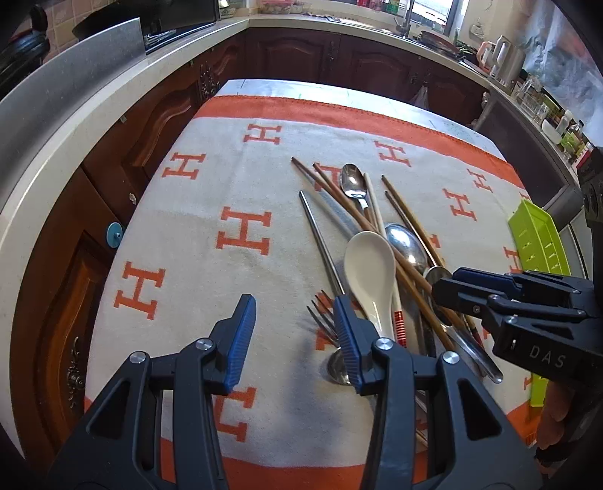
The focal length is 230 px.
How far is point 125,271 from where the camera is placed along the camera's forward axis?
165mm

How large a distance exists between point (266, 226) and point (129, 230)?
0.139 metres

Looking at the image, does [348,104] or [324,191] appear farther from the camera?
[348,104]

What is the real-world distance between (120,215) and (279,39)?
814mm

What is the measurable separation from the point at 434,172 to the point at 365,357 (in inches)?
11.37

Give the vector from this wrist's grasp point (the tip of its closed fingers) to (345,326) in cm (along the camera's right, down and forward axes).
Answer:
(2.2, 0.4, -3.8)

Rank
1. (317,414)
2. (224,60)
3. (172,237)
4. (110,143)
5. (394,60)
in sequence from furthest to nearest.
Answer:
(394,60), (224,60), (110,143), (172,237), (317,414)

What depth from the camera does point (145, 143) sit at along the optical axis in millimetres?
297

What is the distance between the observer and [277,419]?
0.398 ft

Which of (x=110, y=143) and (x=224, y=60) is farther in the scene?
(x=224, y=60)

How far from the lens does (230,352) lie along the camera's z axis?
0.075 metres

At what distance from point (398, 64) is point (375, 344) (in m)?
1.003

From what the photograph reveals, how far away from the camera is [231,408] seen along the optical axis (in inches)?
4.82

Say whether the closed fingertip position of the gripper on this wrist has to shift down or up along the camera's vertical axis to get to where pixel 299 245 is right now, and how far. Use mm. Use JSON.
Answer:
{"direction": "up", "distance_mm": 27}

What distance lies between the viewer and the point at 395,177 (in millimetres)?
251

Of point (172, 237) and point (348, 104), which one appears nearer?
point (172, 237)

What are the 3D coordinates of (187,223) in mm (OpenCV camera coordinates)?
(-99, -12, 196)

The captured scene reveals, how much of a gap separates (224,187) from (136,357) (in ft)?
0.607

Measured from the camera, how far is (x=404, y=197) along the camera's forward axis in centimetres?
23.6

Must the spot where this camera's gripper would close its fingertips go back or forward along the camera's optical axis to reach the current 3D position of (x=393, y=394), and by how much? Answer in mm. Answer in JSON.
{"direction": "back", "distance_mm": 78}

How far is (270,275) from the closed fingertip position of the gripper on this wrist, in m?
0.051

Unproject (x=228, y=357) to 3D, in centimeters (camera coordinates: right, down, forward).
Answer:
(-2.4, 4.3, 7.3)

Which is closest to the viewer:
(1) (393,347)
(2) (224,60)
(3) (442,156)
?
(1) (393,347)

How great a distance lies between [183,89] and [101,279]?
380 millimetres

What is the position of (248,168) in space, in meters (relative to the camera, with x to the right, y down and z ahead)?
(-0.051, -0.073, 0.237)

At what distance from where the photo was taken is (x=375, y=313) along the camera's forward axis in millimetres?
164

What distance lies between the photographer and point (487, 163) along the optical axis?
0.319 metres
